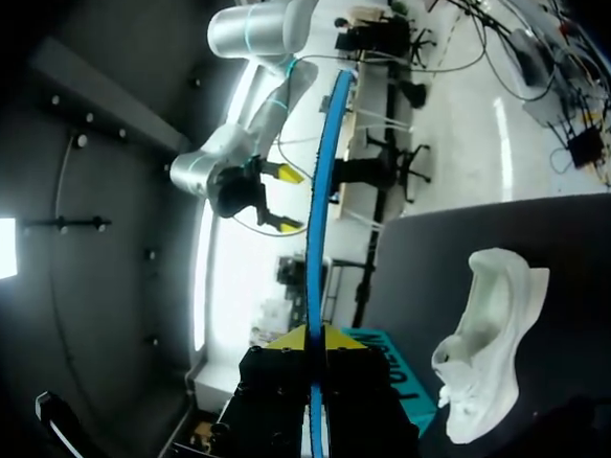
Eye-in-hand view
Query: i need the depth for pixel 224,387
Use m. Round it.
Result: 2.7 m
Query: Who's closer to the camera, the shoe @ 490,355 or pixel 229,297?
Result: The shoe @ 490,355
Query: From the camera, how far is pixel 320,132, in m? Round it.
Result: 3.2 m
Query: I want to know how far pixel 277,266 is from the camera. Use m. Round it.
Result: 2.9 m
Query: Which is nearest the camera out of pixel 133,303 and pixel 213,411?
Result: Pixel 133,303
Query: What distance is there between the shoe @ 490,355 and pixel 229,297, in m? Round it.
Result: 3.6 m
Query: Roughly how far is pixel 320,132 from pixel 213,411 in the actual scene, in m? Round it.
Result: 5.0 m
